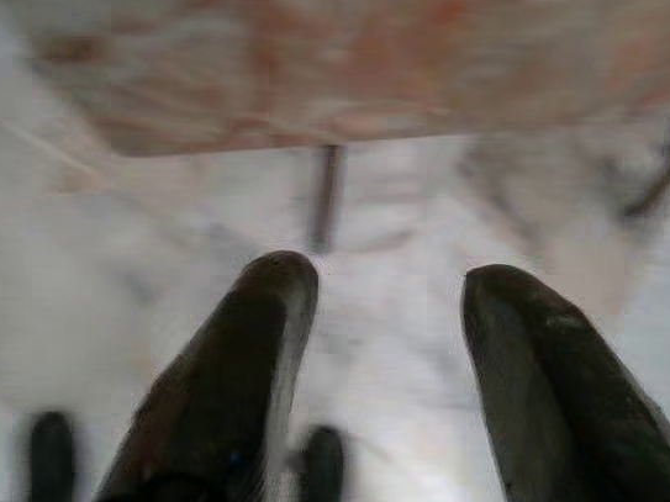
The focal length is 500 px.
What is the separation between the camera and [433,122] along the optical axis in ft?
1.52

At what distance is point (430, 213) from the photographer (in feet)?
2.39

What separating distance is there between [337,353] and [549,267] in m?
0.35

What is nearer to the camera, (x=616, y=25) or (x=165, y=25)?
(x=165, y=25)

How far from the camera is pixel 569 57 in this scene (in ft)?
1.28

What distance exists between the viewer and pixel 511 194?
764 millimetres

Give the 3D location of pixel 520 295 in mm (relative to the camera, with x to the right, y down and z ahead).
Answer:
(30, 7, 80)

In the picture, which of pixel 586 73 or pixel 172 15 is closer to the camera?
pixel 172 15

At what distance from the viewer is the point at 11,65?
2.821 ft

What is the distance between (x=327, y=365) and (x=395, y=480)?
17.0cm

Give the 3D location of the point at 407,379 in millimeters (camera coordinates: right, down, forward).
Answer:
(97, 171, 657)

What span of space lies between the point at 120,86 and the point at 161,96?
0.097 ft

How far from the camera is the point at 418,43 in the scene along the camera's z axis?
357 mm

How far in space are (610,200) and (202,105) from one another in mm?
666

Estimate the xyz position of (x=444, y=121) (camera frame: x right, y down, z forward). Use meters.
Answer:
(0.104, -0.124, 0.464)

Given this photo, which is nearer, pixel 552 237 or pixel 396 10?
pixel 396 10

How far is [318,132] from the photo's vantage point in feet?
1.51

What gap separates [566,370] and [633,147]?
886mm

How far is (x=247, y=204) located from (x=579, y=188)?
0.52m

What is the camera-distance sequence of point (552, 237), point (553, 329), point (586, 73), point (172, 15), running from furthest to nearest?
point (552, 237) > point (586, 73) > point (172, 15) > point (553, 329)

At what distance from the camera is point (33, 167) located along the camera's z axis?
2.740ft

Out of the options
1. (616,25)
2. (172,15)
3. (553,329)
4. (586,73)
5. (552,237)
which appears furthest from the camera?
(552,237)

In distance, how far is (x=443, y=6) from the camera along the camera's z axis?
1.061ft
